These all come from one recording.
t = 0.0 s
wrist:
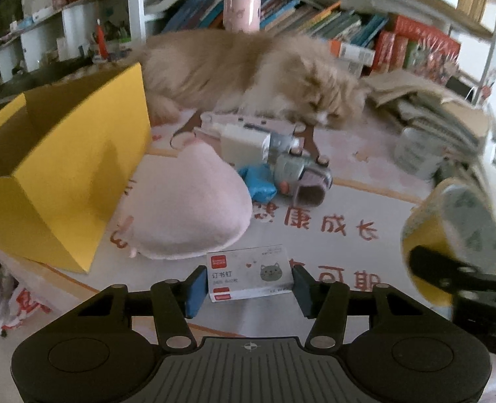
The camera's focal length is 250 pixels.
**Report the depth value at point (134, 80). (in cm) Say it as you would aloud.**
Twenty-four centimetres.

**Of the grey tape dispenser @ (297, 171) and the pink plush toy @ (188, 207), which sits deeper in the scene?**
The grey tape dispenser.

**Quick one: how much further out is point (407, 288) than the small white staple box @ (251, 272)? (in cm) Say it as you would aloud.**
Five centimetres.

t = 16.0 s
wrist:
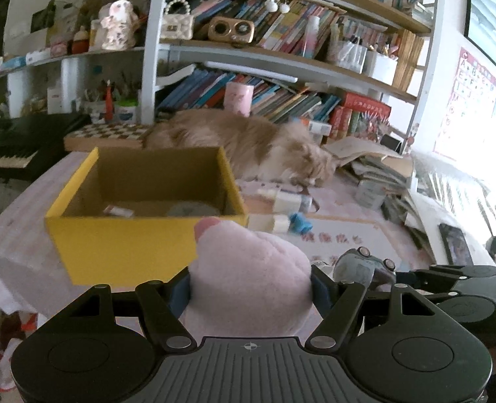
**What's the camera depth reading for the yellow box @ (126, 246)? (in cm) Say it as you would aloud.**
Twenty-five centimetres.

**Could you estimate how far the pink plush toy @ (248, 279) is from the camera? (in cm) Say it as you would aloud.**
Eleven centimetres.

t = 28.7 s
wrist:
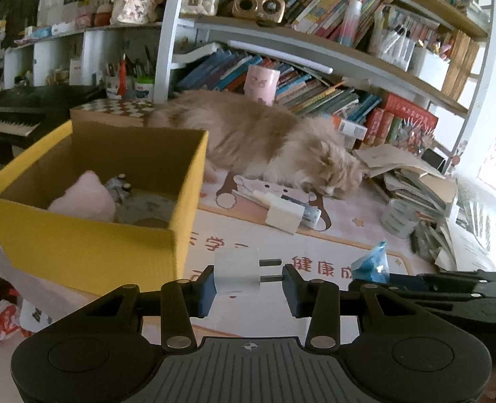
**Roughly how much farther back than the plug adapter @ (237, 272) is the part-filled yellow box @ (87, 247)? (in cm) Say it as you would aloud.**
Four centimetres.

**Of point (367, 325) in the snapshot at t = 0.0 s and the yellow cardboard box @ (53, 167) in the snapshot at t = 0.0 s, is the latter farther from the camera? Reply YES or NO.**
NO.

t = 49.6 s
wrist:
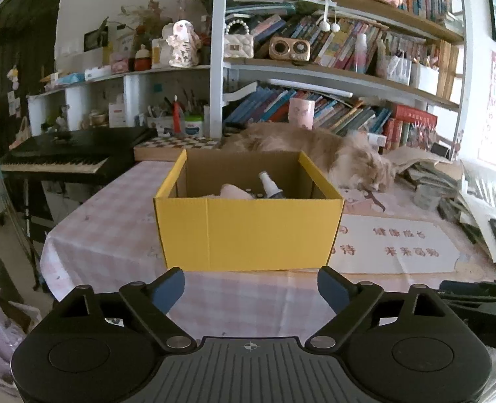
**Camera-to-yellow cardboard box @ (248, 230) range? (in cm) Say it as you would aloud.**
Thirty centimetres.

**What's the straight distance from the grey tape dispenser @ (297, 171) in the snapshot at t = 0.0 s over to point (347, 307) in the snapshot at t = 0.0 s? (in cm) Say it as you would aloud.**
Seventeen centimetres.

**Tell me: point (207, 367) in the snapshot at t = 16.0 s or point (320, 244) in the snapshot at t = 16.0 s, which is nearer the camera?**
Point (207, 367) in the snapshot at t = 16.0 s.

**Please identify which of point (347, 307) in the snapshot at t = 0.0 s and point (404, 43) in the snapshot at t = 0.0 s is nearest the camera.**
Point (347, 307) in the snapshot at t = 0.0 s.

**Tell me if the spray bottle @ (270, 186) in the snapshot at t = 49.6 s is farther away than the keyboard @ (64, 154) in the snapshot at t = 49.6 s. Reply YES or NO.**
NO.

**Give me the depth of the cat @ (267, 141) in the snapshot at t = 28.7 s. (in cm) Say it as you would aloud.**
Fifty-one centimetres.

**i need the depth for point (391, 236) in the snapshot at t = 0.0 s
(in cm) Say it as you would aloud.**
Twenty-three centimetres.

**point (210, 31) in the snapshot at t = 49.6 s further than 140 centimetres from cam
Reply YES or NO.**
NO.

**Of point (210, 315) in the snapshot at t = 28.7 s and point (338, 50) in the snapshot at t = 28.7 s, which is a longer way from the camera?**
Point (338, 50) in the snapshot at t = 28.7 s.

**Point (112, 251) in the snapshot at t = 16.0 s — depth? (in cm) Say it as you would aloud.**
Twenty-five centimetres.

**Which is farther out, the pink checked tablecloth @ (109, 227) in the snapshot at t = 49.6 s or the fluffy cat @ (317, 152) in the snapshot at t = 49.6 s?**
The fluffy cat.

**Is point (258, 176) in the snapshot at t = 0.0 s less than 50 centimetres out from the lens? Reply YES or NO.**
YES.

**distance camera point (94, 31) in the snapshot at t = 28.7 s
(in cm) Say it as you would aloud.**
Sixty-four centimetres.

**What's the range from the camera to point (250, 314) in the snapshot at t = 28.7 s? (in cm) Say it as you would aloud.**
Twenty-five centimetres.

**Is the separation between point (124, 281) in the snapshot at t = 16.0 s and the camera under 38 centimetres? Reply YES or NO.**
YES.

